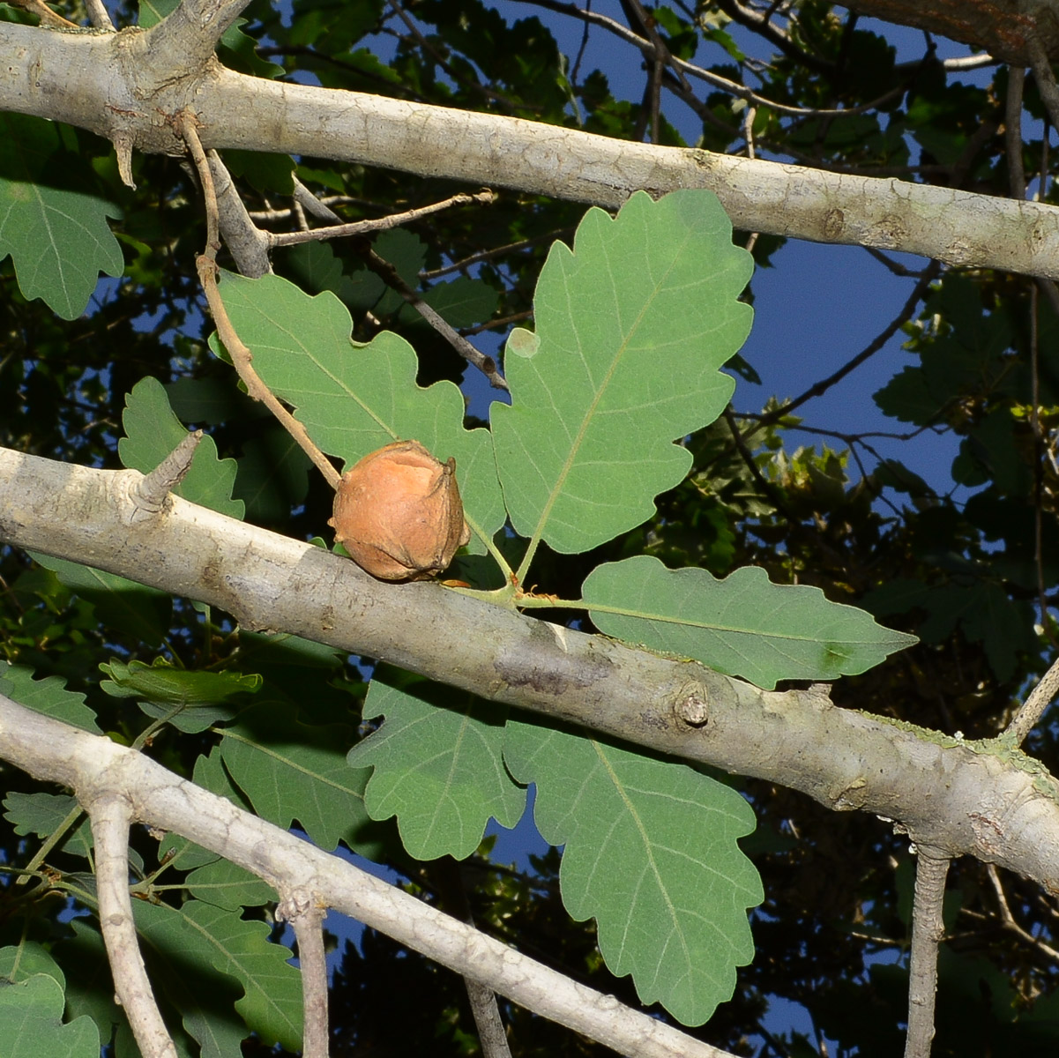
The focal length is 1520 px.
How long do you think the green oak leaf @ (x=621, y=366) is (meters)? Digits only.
0.086

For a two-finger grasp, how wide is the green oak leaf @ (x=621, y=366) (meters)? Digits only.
0.050

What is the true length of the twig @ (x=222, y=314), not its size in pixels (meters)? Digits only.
0.086

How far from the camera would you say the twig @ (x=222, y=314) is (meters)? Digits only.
0.332

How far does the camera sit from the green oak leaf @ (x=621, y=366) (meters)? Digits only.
0.345

